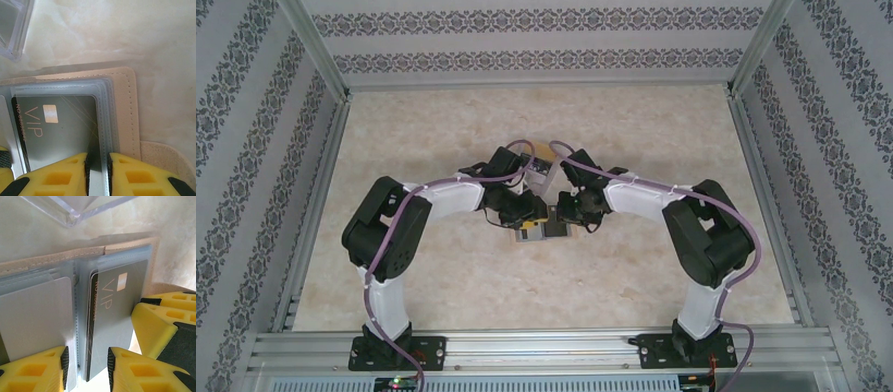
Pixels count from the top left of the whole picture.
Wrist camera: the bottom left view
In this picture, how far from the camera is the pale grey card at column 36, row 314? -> 7.2 cm
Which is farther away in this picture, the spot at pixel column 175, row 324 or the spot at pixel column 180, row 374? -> The spot at pixel column 175, row 324
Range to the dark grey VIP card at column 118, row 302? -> 10.8 cm
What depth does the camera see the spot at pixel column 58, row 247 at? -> 7.7 cm
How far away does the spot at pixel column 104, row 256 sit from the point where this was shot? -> 9.3 cm
